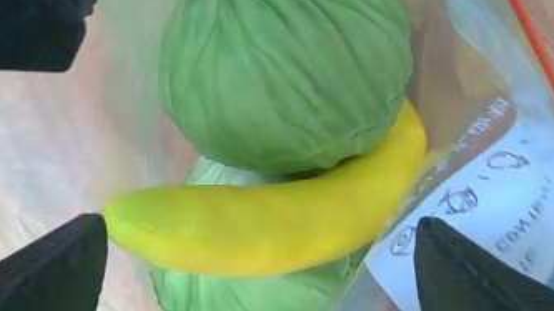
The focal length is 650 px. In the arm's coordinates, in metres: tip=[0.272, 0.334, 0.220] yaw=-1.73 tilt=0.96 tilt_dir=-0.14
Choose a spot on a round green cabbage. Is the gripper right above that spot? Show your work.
Round green cabbage: at (283, 54)
Going straight down, the gripper lands at: (274, 225)
Gap right in the picture ≈ 0.003 m
Gap up in the picture ≈ 0.056 m
Picture right, in the arm's axes = (cos(yaw), sin(yaw)) = (cos(-1.73), sin(-1.73)) = (-0.159, -0.987)
Picture up, in the arm's axes = (-sin(yaw), cos(yaw)) = (0.987, -0.159)
Move = gap right × picture right + gap up × picture up = 0.003 × (-0.159, -0.987) + 0.056 × (0.987, -0.159) = (0.055, -0.012) m
Goal = tip + move = (0.272, 0.334) + (0.055, -0.012) = (0.327, 0.322) m
Distance to move = √(0.055² + (-0.012)²) = 0.056 m
Lined up (within 0.02 m)? 0.056 ≥ 0.02, so no
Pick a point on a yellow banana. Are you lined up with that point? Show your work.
Yellow banana: at (277, 212)
Going straight down, the gripper lands at: (274, 225)
Gap right in the picture ≈ 0.001 m
Gap up in the picture ≈ 0.004 m
Picture right, in the arm's axes = (cos(yaw), sin(yaw)) = (cos(-1.73), sin(-1.73)) = (-0.159, -0.987)
Picture up, in the arm's axes = (-sin(yaw), cos(yaw)) = (0.987, -0.159)
Move = gap right × picture right + gap up × picture up = 0.001 × (-0.159, -0.987) + 0.004 × (0.987, -0.159) = (0.004, -0.002) m
Goal = tip + move = (0.272, 0.334) + (0.004, -0.002) = (0.276, 0.332) m
Distance to move = √(0.004² + (-0.002)²) = 0.004 m
Lined up (within 0.02 m)? 0.004 < 0.02, so yes
